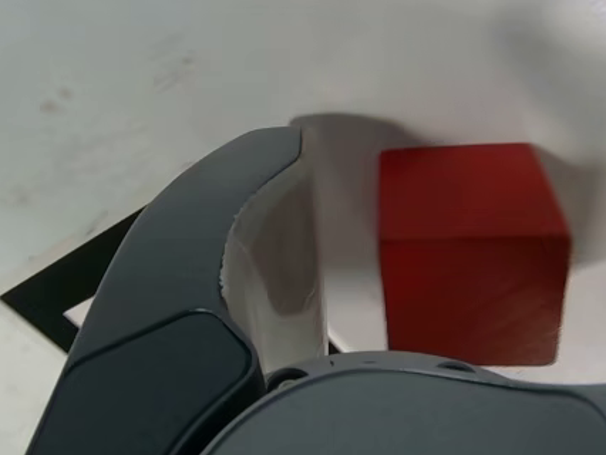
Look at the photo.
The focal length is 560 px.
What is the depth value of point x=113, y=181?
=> 0.169 meters
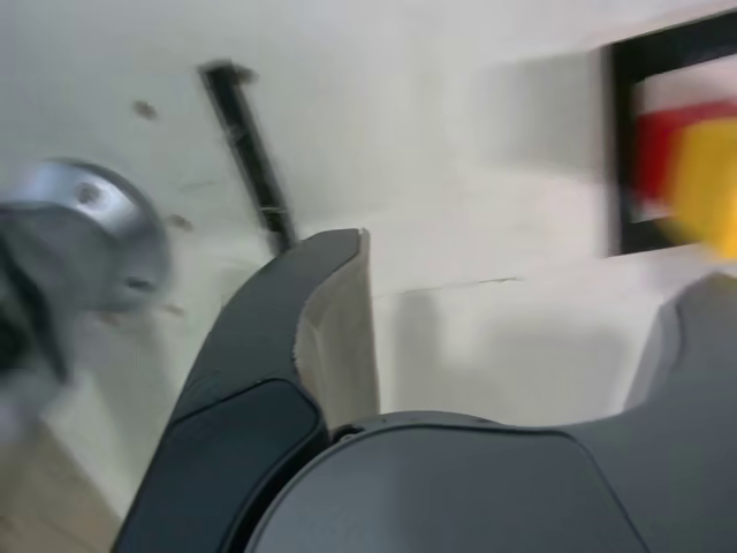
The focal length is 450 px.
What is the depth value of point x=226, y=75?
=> 0.234 meters
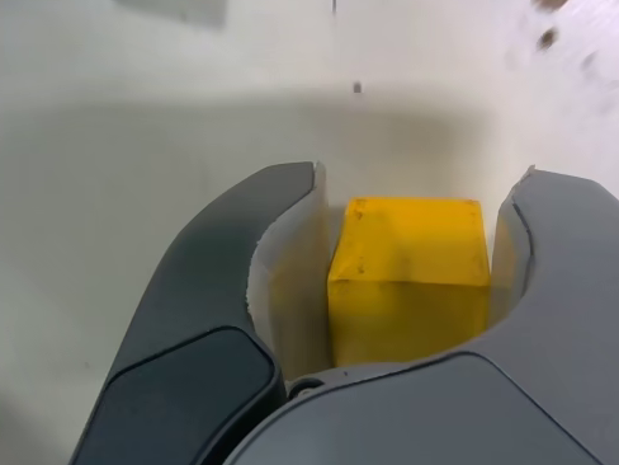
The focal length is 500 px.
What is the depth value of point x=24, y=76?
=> 0.191 meters
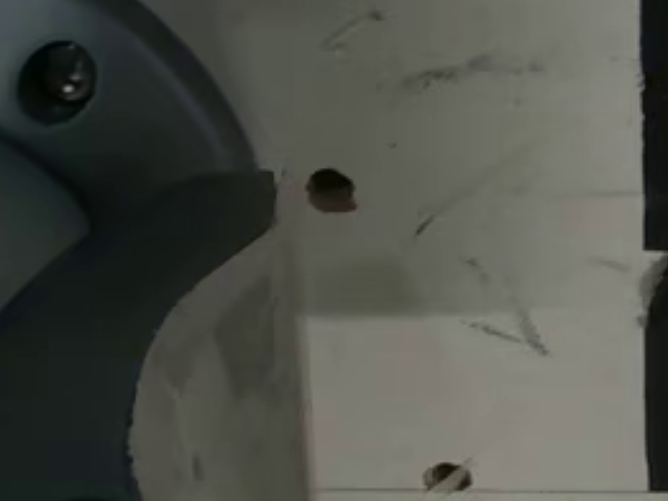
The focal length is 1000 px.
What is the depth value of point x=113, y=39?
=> 0.161 meters
